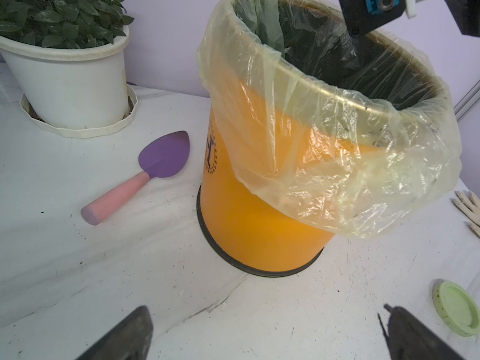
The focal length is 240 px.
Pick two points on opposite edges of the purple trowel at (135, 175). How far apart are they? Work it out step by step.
Physical size: about 19.6 cm
Edge pixels: (80, 211), (189, 141)
Size in the image = sqrt((189 - 80)^2 + (211 - 141)^2) = 130 px
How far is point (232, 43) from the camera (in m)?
0.169
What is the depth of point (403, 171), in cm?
16.2
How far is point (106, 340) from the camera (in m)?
0.072
